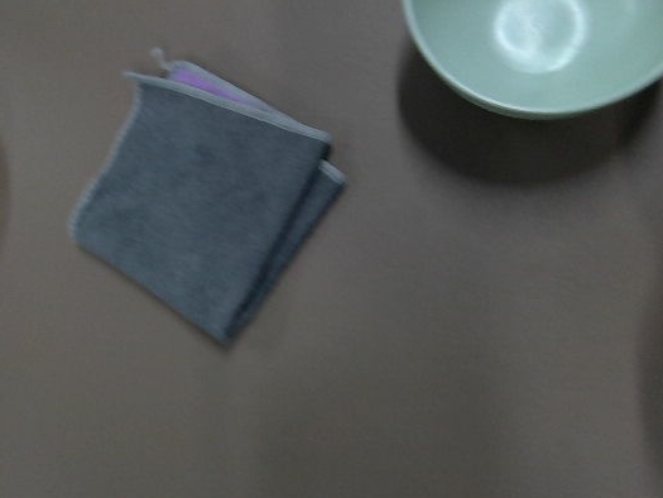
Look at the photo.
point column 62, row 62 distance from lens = 0.383 metres
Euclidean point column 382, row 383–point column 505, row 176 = 0.128 metres
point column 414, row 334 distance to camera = 0.311 metres
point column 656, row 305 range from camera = 0.287 metres
